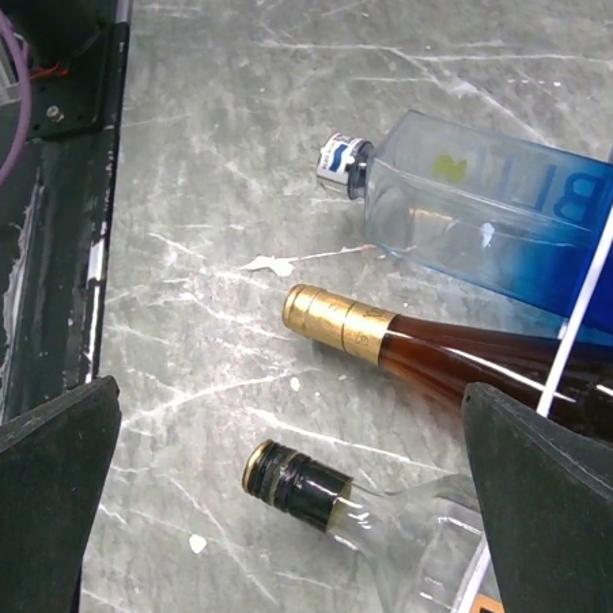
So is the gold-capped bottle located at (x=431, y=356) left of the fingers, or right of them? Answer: right
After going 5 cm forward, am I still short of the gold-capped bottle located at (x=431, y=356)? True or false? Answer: true
